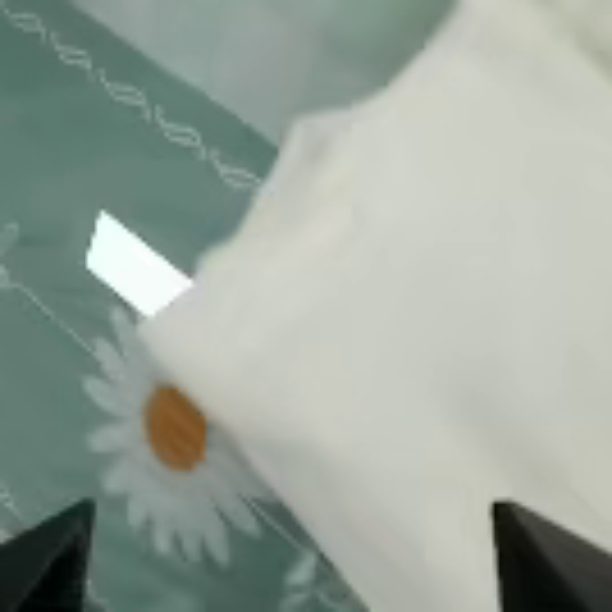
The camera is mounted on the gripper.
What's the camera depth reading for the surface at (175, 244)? 46.8 centimeters
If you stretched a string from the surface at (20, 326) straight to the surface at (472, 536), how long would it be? 28.9 centimeters
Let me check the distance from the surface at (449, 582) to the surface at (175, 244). 19.0 centimeters
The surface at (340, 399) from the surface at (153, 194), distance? 13.9 centimeters
